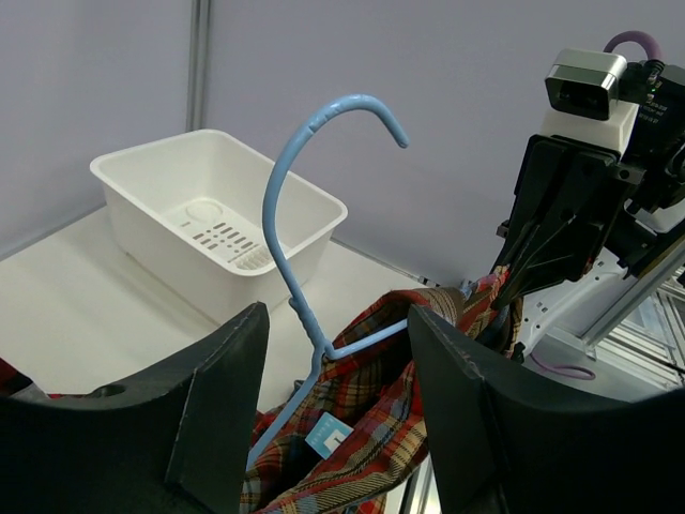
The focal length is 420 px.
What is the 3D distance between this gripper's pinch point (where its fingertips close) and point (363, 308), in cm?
66.6

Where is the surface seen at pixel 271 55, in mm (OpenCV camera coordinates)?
(-150, -422, 851)

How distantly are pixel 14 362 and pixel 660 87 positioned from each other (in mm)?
758

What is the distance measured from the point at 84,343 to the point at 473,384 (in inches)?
25.88

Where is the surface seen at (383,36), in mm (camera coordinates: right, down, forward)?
(72, -408, 755)

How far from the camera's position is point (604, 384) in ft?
2.727

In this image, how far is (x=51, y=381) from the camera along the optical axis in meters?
0.541

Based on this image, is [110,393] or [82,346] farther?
[82,346]

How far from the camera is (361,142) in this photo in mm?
880

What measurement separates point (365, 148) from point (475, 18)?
1.016 ft

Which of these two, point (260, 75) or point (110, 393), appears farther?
point (260, 75)

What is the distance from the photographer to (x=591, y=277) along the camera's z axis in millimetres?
594

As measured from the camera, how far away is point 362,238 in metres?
1.003

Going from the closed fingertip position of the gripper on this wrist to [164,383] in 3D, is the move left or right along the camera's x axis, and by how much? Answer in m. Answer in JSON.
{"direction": "left", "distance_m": 0.032}

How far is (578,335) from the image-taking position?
0.931m

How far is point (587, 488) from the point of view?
0.158ft

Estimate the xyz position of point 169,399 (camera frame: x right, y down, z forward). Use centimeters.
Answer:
(-2.9, 2.3, 6.8)

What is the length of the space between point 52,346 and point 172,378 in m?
0.629

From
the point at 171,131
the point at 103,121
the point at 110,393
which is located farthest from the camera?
the point at 171,131

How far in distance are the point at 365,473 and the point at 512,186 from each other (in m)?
0.747

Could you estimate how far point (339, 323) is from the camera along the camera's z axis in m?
0.762

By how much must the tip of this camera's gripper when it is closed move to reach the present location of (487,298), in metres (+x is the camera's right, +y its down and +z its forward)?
(0.095, 0.005, 0.123)

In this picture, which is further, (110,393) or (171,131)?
(171,131)

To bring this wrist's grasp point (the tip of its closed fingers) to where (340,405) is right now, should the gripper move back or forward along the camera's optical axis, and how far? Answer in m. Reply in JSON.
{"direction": "forward", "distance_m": 0.084}

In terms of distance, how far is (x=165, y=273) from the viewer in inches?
26.50

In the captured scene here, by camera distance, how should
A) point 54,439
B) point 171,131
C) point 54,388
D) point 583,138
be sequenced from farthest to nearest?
point 171,131 > point 54,388 > point 583,138 > point 54,439

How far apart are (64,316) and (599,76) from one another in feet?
2.324
